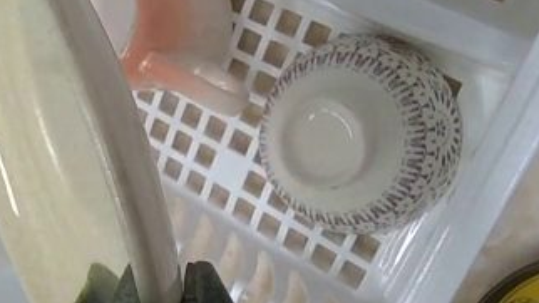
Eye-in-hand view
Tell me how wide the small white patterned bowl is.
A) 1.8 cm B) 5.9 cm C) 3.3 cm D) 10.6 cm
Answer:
D
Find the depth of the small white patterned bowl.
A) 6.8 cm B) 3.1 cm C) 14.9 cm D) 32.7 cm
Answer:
D
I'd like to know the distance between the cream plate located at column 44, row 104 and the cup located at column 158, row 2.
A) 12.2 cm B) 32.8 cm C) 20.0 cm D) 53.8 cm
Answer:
C
